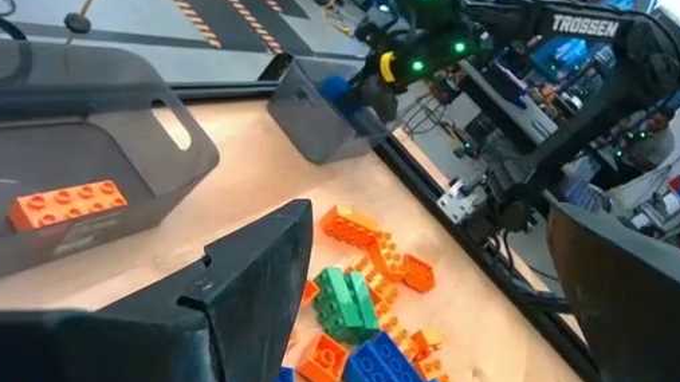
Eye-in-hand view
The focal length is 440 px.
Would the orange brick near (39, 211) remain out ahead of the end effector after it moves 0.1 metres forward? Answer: Yes
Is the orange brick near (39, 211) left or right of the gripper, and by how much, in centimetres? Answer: That's 25.3 centimetres left.
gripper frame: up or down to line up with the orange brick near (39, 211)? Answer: You'd move down.
